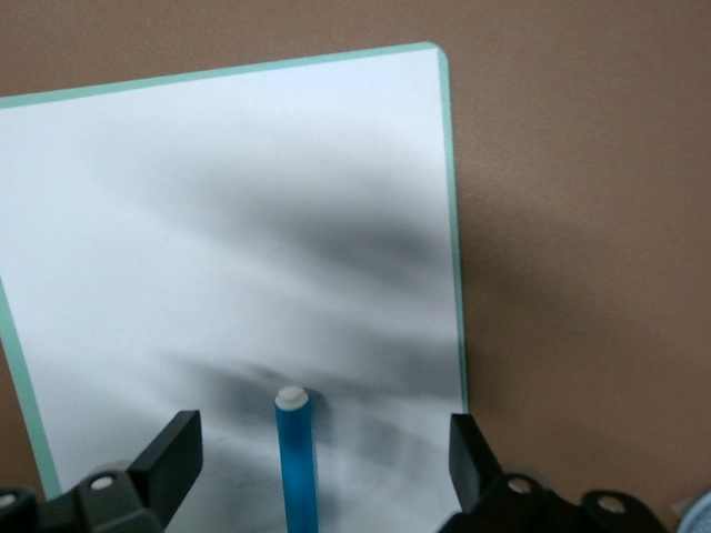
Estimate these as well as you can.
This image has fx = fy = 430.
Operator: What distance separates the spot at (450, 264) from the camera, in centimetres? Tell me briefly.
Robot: The camera sees the spot at (450, 264) at a depth of 18.9 centimetres.
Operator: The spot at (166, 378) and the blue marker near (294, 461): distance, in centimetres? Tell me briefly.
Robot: The distance of the spot at (166, 378) from the blue marker near (294, 461) is about 7.4 centimetres.
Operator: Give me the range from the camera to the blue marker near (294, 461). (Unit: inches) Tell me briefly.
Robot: From the viewpoint of this photo, the blue marker near (294, 461) is 7.8 inches away.
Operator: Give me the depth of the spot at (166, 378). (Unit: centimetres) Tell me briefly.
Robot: Seen from the camera, the spot at (166, 378) lies at a depth of 20.8 centimetres.
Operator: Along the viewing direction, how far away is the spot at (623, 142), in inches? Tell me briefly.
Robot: The spot at (623, 142) appears at a camera distance of 6.9 inches.
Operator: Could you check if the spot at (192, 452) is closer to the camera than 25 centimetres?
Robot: yes
